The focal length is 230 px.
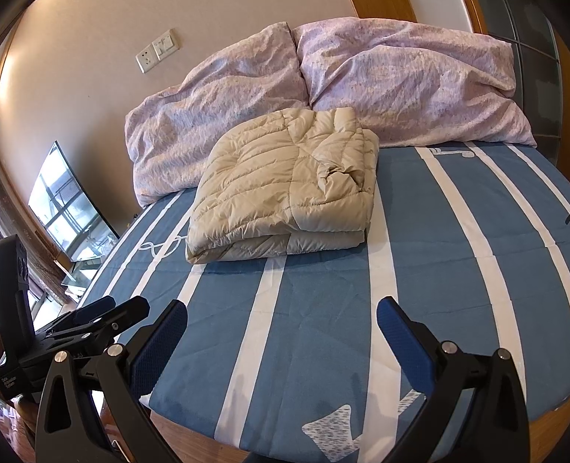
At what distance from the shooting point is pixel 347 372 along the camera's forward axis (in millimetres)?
165

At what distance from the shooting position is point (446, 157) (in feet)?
1.136

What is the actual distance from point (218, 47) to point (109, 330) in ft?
2.295

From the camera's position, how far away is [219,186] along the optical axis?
32.8cm

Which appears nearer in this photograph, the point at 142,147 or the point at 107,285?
the point at 107,285

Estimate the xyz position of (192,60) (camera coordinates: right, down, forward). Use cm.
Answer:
(-27.6, -51.7, 50.3)

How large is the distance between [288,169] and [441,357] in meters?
0.271

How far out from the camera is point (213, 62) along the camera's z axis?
1.423 ft

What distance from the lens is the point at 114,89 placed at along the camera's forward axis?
56.2cm

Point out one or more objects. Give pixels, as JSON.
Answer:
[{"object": "TV screen", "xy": [68, 205]}]

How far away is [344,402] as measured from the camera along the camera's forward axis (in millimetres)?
145

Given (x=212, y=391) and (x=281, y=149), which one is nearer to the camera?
(x=212, y=391)

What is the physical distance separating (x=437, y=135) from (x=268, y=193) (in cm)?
39.0

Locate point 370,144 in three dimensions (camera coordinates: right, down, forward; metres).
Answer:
(0.139, -0.142, 0.335)

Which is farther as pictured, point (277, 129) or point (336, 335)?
point (277, 129)

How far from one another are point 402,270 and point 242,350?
190 mm

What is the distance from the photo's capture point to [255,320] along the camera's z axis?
0.777 ft

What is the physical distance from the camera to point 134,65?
0.505 meters
